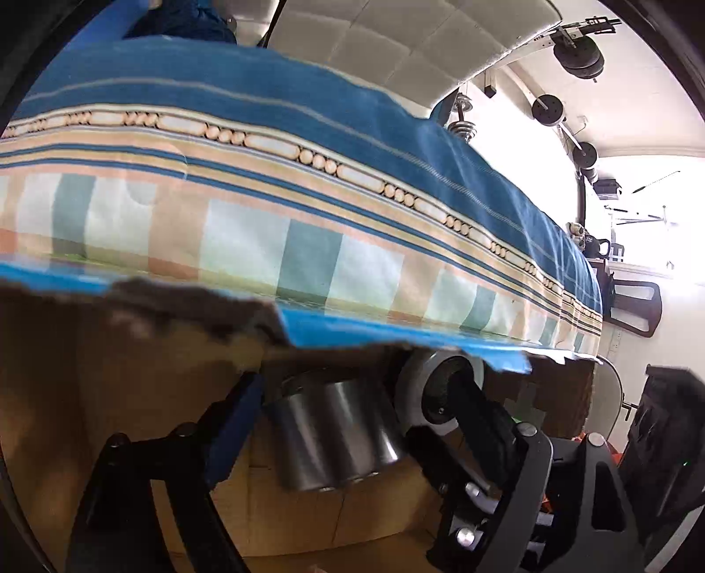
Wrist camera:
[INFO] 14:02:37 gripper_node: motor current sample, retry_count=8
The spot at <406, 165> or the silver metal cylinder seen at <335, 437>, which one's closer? silver metal cylinder seen at <335, 437>
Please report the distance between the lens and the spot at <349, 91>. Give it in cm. 13.5
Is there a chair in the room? Yes, there is.
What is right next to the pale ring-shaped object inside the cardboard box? A shiny metal cylinder.
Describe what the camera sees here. A black gripper reaches into an open cardboard box that holds a shiny metal cylinder and a pale ring-shaped object. Behind the box is a blue, striped and checked fabric surface. Further back are a barbell, a dark chair and pale walls in a bright room.
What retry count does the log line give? 8
